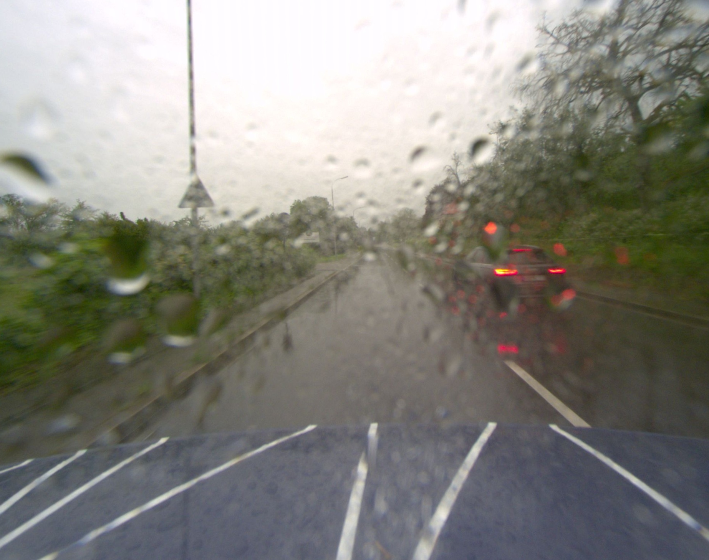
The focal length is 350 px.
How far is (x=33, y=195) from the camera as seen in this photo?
213 ft

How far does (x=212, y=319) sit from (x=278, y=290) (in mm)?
5273

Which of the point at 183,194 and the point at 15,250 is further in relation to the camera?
the point at 15,250

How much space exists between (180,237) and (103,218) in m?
12.1

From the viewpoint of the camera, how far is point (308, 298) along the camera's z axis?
36.1ft

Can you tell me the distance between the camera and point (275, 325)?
760cm

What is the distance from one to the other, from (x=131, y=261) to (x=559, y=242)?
16553 mm

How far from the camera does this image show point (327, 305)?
1016cm

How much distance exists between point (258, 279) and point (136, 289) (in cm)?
638

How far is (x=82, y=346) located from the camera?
5.08 metres

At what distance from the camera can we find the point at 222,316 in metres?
8.40

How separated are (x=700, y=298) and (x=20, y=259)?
58.8m

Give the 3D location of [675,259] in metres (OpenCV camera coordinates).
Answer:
(7.69, -0.49, 7.89)

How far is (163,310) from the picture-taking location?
23.2ft

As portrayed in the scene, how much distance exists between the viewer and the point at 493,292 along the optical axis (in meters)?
7.26

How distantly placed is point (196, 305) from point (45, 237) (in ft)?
179

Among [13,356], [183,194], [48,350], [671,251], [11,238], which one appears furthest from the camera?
[11,238]

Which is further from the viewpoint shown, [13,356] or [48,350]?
[48,350]

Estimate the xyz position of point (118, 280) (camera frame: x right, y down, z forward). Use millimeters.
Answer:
(-3624, -22, 5656)

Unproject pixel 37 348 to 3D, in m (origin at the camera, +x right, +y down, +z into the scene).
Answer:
(-3.81, 0.80, 4.56)

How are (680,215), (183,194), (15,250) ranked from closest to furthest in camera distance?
1. (183,194)
2. (680,215)
3. (15,250)

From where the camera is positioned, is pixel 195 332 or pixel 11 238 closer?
pixel 195 332

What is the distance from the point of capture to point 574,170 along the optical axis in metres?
17.6
